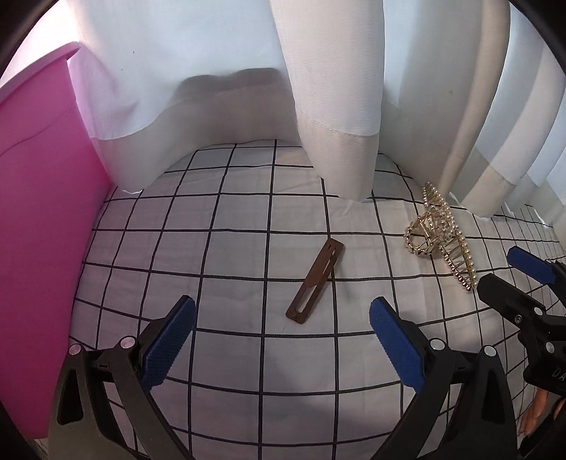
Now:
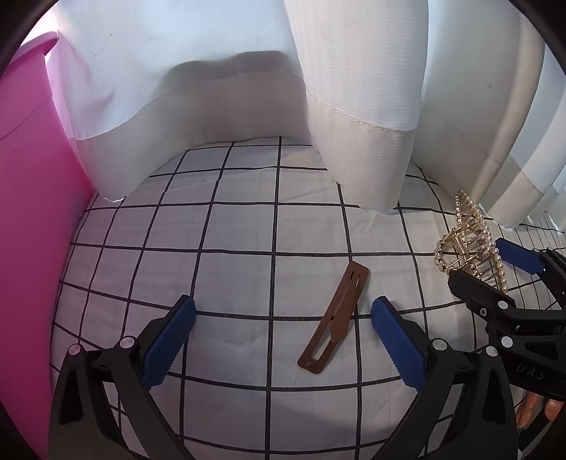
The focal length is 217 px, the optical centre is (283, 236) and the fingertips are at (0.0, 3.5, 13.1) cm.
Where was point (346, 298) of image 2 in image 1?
[323, 265]
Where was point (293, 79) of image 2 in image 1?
[285, 92]
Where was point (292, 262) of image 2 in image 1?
[282, 238]
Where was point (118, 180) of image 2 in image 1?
[138, 175]
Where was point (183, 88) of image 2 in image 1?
[194, 98]
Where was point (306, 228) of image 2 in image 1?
[294, 213]
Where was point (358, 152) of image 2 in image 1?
[334, 153]
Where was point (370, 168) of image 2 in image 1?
[344, 166]
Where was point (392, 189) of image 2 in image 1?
[363, 182]
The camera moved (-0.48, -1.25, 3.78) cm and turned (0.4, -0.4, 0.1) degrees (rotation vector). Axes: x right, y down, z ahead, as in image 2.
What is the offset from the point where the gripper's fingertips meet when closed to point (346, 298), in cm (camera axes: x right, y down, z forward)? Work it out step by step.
In image 1: (323, 265)
Lens distortion: too large to triangulate
Estimated depth: about 11.3 cm
Right of the camera: about 3.5 cm
Down from the camera: about 3.4 cm
Offset = (right, down, depth) - fingertips = (3.5, 3.4, 11.3) - (0.0, 3.5, 13.1) = (3.5, -0.1, -1.8) cm
If I closed now, would that point be between the fingertips? maybe
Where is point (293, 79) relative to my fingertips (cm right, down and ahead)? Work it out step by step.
In image 1: (285, 92)
Lens distortion: too large to triangulate
Estimated depth: about 14.6 cm
Right of the camera: about 0.9 cm
Down from the camera: about -13.1 cm
Offset = (right, down, depth) - fingertips = (0.9, -13.1, 14.6) - (0.0, 3.5, 13.1) = (0.9, -16.6, 1.5) cm
If I closed now, would that point be between the fingertips? no
